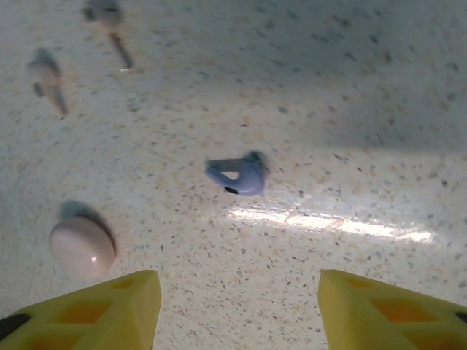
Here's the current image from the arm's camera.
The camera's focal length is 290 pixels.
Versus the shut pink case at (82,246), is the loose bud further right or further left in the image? Right
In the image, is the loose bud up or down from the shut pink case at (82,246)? Up
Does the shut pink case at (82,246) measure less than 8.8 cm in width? Yes
